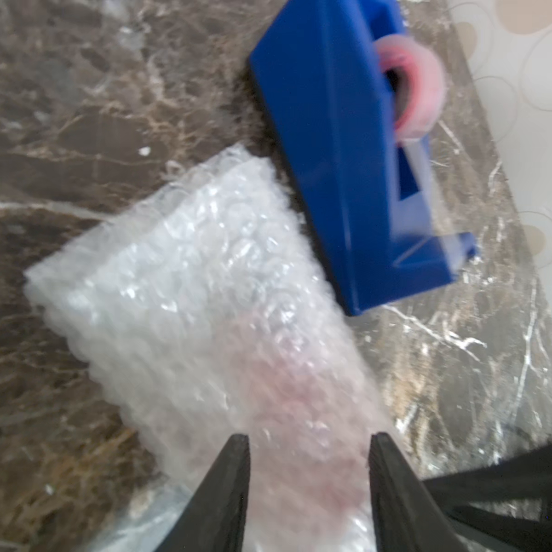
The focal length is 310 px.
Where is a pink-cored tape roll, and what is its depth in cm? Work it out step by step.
Pixel: (414, 64)
Opposite edges: (394, 89), (445, 77)
Size in the image = √((445 − 394)² + (89 − 77)²) = 52 px
Real size ≈ 2.4 cm
Distance = focal length × real size ÷ size in the image = 310 × 2.4 ÷ 52 = 14.3 cm
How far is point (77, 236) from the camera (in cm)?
11.0
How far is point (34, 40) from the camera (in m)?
0.11
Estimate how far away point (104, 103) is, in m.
0.12
